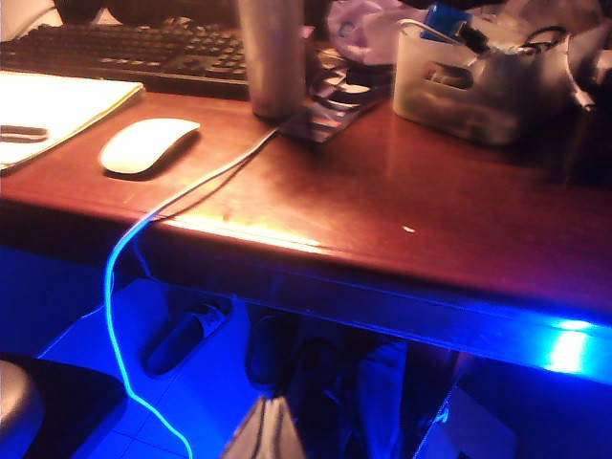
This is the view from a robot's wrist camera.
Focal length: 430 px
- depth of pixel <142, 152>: 414 mm
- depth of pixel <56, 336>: 1254 mm
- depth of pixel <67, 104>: 521 mm
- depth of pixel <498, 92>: 402 mm
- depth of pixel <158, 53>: 621 mm
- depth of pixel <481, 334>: 287 mm
